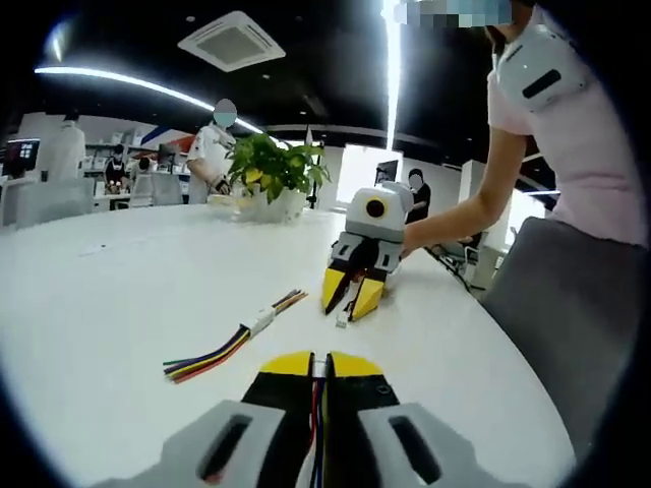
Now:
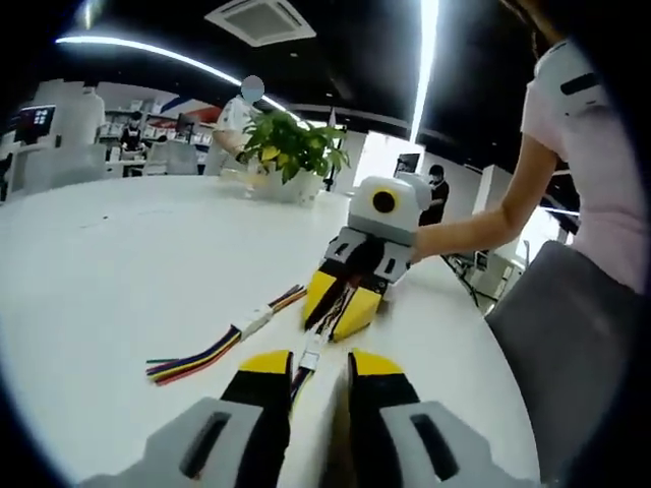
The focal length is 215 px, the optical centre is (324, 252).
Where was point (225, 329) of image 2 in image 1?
[235, 329]
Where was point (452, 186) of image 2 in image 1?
[433, 188]
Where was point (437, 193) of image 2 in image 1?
[419, 196]
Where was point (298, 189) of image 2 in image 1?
[284, 208]
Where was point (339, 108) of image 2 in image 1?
[313, 125]
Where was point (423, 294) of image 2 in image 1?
[414, 287]
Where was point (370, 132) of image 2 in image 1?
[347, 145]
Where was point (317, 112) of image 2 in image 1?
[293, 131]
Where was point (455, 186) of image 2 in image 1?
[436, 188]
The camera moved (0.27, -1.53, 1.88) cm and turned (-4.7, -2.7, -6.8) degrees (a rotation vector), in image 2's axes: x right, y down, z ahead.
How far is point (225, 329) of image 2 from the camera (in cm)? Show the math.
Match in image 1: (235, 329)
Lens distortion: too large to triangulate
Estimated depth ≈ 13.0 cm
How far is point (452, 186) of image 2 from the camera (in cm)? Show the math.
Match in image 1: (433, 188)
Lens distortion: too large to triangulate
Estimated depth ≈ 447.5 cm
